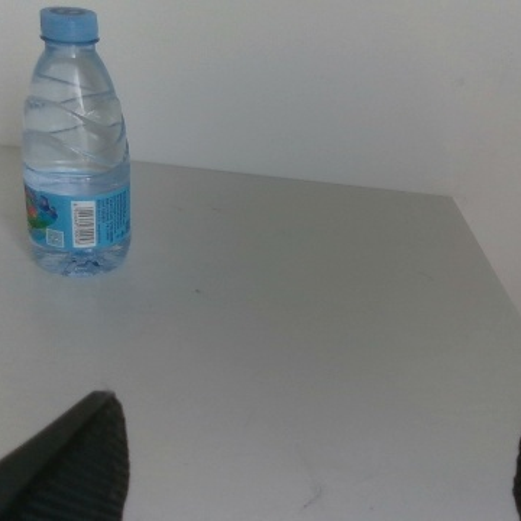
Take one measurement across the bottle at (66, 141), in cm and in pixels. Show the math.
Real size ~ 6.2 cm
Edge pixels: (23, 141), (126, 141)
Size in pixels = 126 - 23 = 103 px
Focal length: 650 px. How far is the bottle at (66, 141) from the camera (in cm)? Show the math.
Depth = focal length * real size / size in pixels = 650 * 6.2 / 103 = 39.1 cm
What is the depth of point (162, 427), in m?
0.327
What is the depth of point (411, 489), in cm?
31.1
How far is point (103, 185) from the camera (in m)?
0.422
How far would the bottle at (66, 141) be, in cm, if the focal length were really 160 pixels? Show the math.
Depth = focal length * real size / size in pixels = 160 * 6.2 / 103 = 9.6 cm
